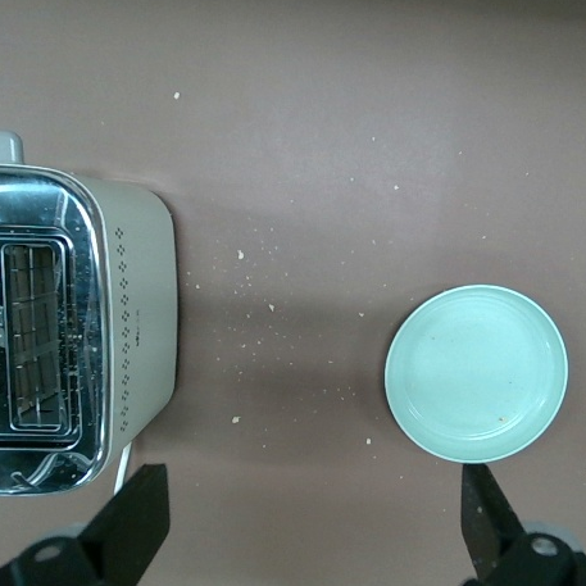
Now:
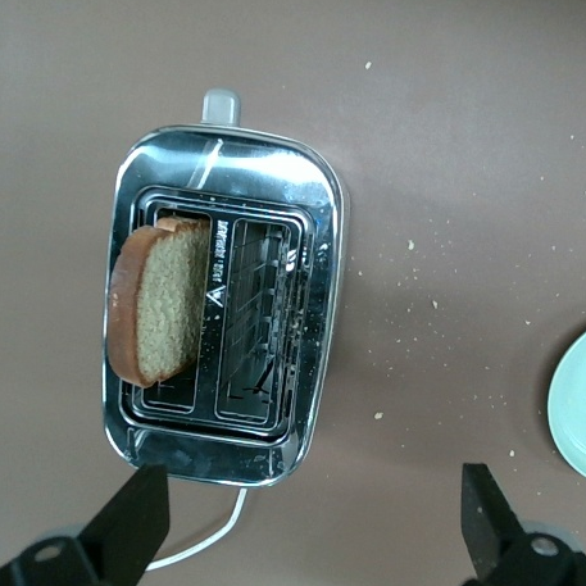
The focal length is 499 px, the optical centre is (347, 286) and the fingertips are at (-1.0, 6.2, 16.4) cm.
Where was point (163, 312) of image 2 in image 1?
out of view
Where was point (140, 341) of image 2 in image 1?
out of view
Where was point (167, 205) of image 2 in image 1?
out of view
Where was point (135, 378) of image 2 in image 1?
out of view
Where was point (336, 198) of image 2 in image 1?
[93, 216]
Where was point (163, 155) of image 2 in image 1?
out of view
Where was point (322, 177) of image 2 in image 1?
[75, 199]
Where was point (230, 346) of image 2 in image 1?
[22, 363]
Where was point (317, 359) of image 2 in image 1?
[96, 364]
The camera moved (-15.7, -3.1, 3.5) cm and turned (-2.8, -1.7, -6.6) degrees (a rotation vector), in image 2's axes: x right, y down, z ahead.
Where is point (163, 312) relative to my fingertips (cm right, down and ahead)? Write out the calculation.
Match in image 1: out of view, so can't triangulate
Depth ≈ 31.3 cm
Right of the camera = (x − centre x) × depth / focal length = (163 − 347) × 31.3 / 499 = -11.5 cm
Down from the camera = (y − centre y) × depth / focal length = (312 − 286) × 31.3 / 499 = 1.6 cm
Offset = (right, down, depth) − fingertips = (-11.5, 1.6, 31.3) − (-1.0, 6.2, 16.4) = (-10.5, -4.6, 14.9) cm
If I closed now, would that point be between the fingertips? no
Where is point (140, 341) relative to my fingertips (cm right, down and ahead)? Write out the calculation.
Match in image 1: out of view, so can't triangulate
Depth ≈ 29.0 cm
Right of the camera ≈ -12.2 cm
Down from the camera ≈ 3.2 cm
Offset = (right, down, depth) − fingertips = (-12.2, 3.2, 29.0) − (-1.0, 6.2, 16.4) = (-11.2, -3.0, 12.6) cm
If I closed now, would that point be between the fingertips? no
